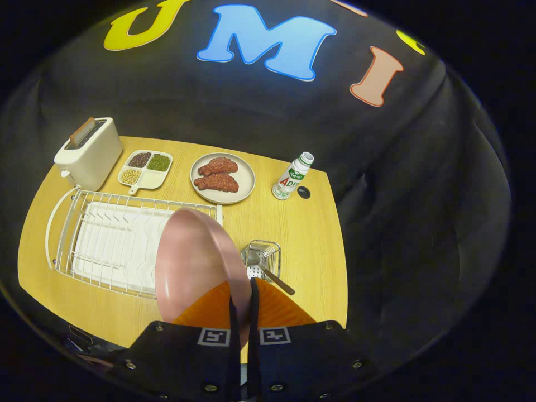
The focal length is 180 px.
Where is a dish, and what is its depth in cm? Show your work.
Position in the image: (243, 193)
Opposite edges: (190, 178), (255, 178)
Size in pixels = 255 - 190 = 65 px
Real size: about 20.5 cm
Depth = focal length * real size / size in pixels = 180 * 20.5 / 65 = 56.8 cm
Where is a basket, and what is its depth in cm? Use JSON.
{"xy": [268, 251], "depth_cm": 41.1}
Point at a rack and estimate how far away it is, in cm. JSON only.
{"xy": [105, 240], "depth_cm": 36.3}
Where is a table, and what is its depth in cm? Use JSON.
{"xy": [307, 234], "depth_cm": 53.4}
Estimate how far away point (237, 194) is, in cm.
54.5
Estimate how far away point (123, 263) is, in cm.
35.0
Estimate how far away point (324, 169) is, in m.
0.748
